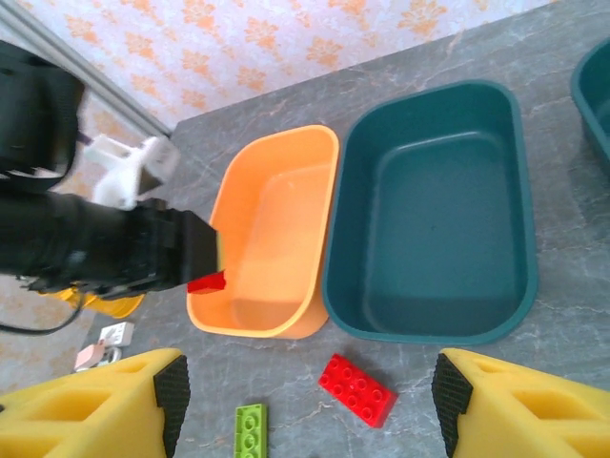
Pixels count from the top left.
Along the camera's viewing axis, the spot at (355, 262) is 37.1 cm out.
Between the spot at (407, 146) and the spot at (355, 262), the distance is 15.2 cm.
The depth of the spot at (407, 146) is 42.3 cm.
